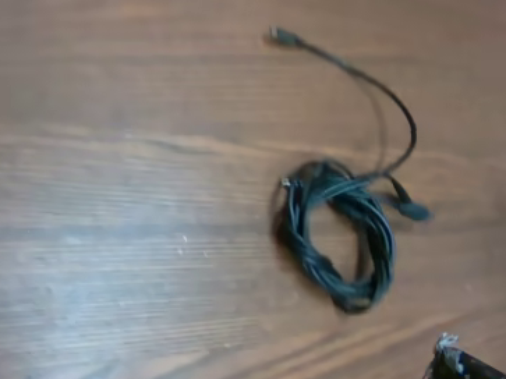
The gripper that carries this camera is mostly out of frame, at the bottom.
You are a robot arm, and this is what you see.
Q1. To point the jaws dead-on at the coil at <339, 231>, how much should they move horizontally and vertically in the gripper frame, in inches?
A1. Right: 4.2 inches; down: 4.8 inches

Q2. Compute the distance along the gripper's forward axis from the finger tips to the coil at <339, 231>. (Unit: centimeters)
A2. 27.0 centimeters

